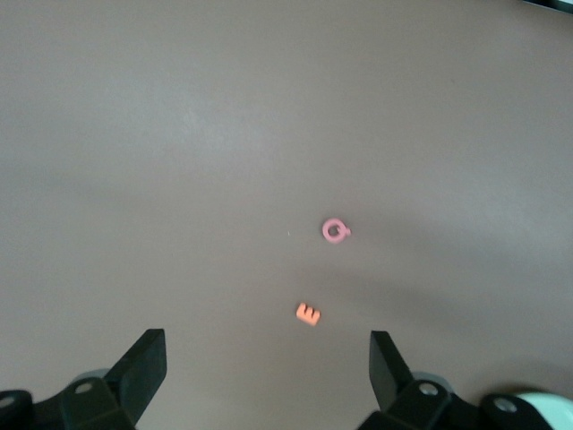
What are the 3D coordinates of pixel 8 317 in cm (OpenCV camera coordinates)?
(-44.4, 15.6, 54.4)

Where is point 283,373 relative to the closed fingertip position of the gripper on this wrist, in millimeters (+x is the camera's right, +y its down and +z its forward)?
(1, 174, 365)

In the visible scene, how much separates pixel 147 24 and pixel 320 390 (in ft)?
1.93

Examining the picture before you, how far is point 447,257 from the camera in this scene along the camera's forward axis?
1.622ft

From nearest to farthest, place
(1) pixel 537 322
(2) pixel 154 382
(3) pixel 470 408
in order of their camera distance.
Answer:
(3) pixel 470 408
(2) pixel 154 382
(1) pixel 537 322

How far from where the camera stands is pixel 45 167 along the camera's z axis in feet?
1.68

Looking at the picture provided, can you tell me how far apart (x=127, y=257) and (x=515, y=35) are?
2.044 feet

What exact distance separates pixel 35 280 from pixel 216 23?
1.549ft

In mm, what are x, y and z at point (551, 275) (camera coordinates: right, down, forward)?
(373, 81, 489)

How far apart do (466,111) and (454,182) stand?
9.6 centimetres

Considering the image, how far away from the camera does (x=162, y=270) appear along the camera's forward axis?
1.709 ft

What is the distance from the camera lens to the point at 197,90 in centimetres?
48.6

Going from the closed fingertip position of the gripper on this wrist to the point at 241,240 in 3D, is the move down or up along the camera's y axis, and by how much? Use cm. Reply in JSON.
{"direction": "up", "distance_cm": 3.1}

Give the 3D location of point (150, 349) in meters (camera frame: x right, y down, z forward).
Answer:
(-0.054, 0.051, 0.135)

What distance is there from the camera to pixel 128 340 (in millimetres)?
538

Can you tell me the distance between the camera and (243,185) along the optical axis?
0.50m

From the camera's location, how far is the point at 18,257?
0.53 metres

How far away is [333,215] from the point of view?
49.6cm

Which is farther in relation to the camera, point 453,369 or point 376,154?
point 453,369

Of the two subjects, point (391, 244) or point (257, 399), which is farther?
point (257, 399)

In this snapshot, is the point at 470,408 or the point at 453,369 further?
the point at 453,369

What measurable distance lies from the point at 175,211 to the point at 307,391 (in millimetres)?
339

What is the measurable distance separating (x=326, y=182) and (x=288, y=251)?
0.371 feet

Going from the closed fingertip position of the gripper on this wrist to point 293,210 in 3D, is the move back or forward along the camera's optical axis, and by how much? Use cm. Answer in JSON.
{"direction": "forward", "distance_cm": 33.5}

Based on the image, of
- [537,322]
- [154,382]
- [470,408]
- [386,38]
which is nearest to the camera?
[470,408]

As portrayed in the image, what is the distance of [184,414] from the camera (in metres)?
0.55

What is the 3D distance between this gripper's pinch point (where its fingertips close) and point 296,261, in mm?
344
